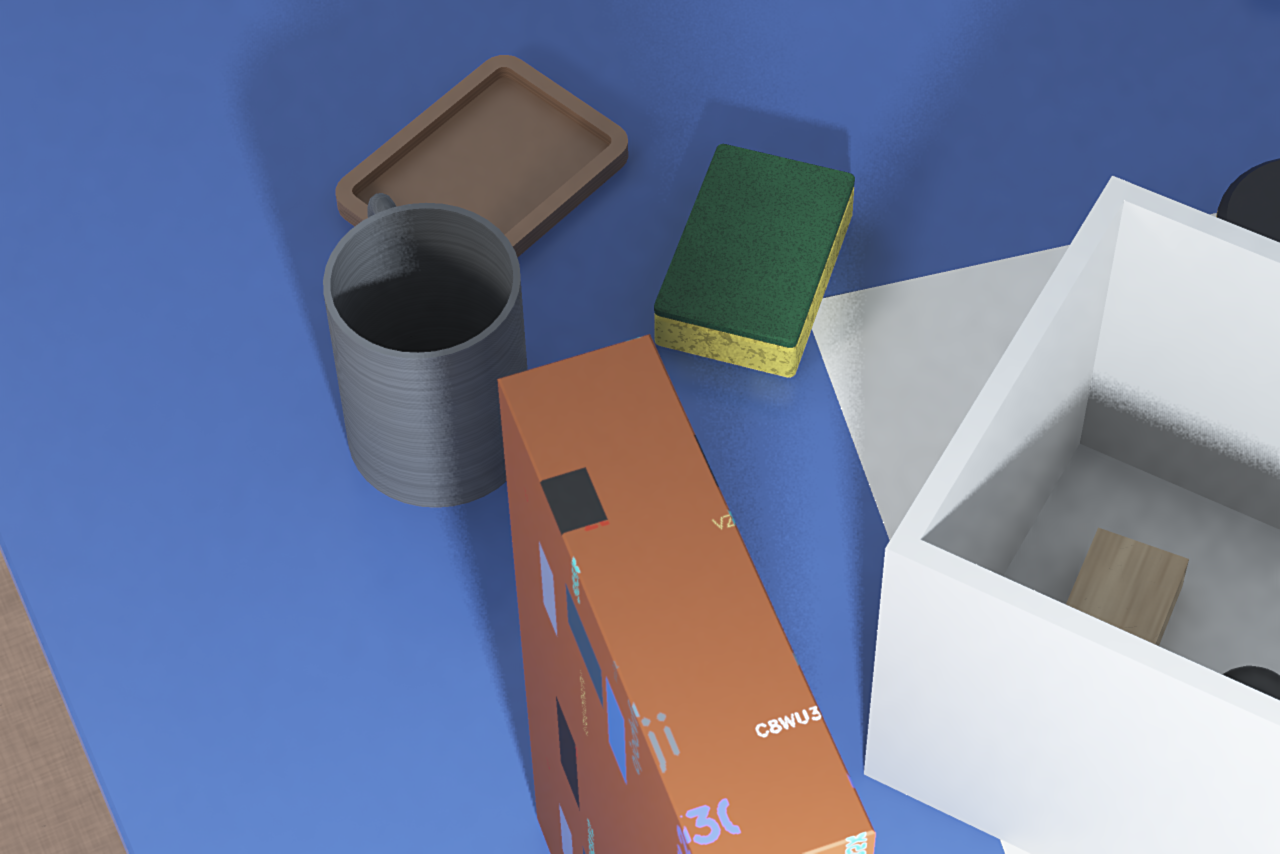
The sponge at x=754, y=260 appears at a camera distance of 1.35 meters.
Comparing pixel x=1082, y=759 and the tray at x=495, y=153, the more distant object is the tray at x=495, y=153.
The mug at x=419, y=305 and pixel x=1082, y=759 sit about 0.37 meters from each other.
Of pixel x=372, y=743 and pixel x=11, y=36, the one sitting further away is pixel x=11, y=36.
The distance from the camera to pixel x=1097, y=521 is 1.29 meters.
